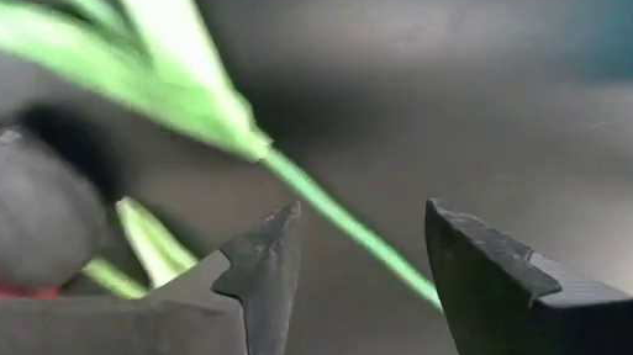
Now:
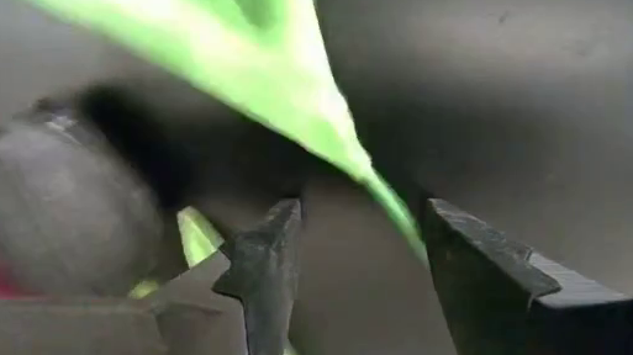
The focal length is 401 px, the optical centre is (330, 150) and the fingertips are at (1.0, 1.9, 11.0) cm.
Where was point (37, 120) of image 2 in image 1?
out of view
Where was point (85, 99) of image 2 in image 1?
[23, 114]
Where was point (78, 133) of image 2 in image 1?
[24, 145]
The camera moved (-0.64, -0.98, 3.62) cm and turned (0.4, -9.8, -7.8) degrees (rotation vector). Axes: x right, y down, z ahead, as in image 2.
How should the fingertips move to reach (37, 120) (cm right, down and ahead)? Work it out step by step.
Same point in image 1: out of view, so can't triangulate
Depth by eye ≈ 9.9 cm
Right of the camera = (x − centre x) × depth ÷ focal length = (37 − 330) × 9.9 ÷ 401 = -7.2 cm
Down from the camera = (y − centre y) × depth ÷ focal length = (120 − 150) × 9.9 ÷ 401 = -0.7 cm
From the fingertips = (right, down, depth) − fingertips = (-7.2, -0.7, 9.9) − (1.0, 1.9, 11.0) = (-8.2, -2.6, -1.1) cm
Is that point where the fingertips would close? no
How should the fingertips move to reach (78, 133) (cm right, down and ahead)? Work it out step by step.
Same point in image 1: (24, 145)
Lens distortion: small
Corrected for the turn = (24, 145) rotated by (-0.4, 9.8, 7.8) degrees = (124, 115)
Shift in x = 124 − 78 = 46 px
Pixels from centre = 124 − 330 = -206 px
Depth = (focal length × move right − pixels from centre × move ahead) ÷ shift = (401 × (-0.64) − (-206) × 3.62) ÷ 46 = (-256.64 − (-745.72)) ÷ 46 = 489.08 ÷ 46 = 10.6 cm
Right of the camera = (x − centre x) × depth ÷ focal length = (78 − 330) × 10.6 ÷ 401 = -6.7 cm
Down from the camera = (y − centre y) × depth ÷ focal length = (133 − 150) × 10.6 ÷ 401 = -0.4 cm
From the fingertips = (right, down, depth) − fingertips = (-6.7, -0.4, 10.6) − (1.0, 1.9, 11.0) = (-7.7, -2.3, -0.4) cm
Is that point where the fingertips would close? no
